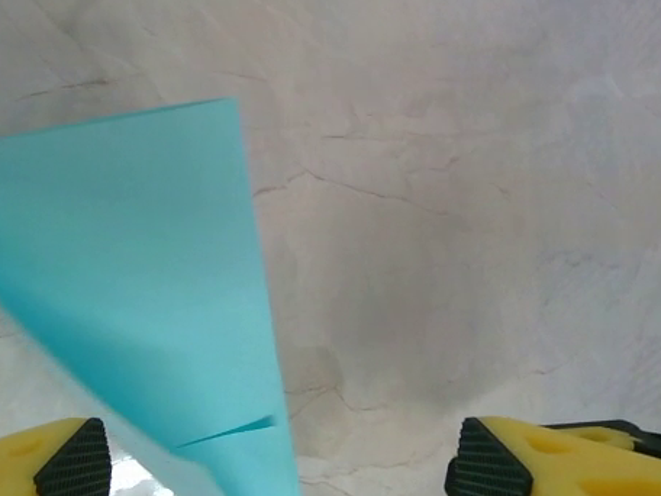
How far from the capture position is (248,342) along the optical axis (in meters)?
0.196

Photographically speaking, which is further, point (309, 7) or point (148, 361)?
point (309, 7)

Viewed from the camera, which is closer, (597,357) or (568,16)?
(568,16)

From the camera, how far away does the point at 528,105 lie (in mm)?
331

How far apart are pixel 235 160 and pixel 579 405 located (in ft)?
0.996

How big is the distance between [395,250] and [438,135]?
0.203 feet

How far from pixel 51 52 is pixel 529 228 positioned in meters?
0.269

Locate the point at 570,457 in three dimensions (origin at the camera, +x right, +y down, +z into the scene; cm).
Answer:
(3.1, 2.7, 7.6)

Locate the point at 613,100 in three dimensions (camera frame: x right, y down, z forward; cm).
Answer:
(19.8, -10.3, 41.3)

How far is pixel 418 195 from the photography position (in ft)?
0.866

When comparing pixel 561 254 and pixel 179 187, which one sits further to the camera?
pixel 561 254

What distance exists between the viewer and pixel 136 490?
173 millimetres

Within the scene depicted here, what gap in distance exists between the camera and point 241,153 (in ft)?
0.638

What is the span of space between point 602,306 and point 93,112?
1.195ft

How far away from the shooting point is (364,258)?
0.241 m

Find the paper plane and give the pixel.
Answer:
(112, 258)

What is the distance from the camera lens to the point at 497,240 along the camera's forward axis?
31.2 centimetres

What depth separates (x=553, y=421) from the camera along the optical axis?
363mm
